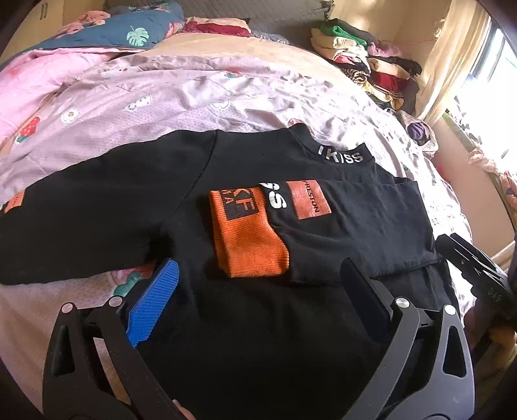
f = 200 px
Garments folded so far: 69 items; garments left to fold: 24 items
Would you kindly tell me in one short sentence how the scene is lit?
The scene is brightly lit, with daylight coming in from the right side.
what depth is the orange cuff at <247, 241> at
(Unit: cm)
The depth is 16.2 cm.
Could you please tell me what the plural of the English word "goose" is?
Geese
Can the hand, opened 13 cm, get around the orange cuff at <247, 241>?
yes
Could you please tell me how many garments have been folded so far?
69 items
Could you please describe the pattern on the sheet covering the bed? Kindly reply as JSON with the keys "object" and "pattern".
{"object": "bed sheet", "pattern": "scattered floral and leaf print"}
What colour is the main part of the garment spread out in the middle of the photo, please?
Black
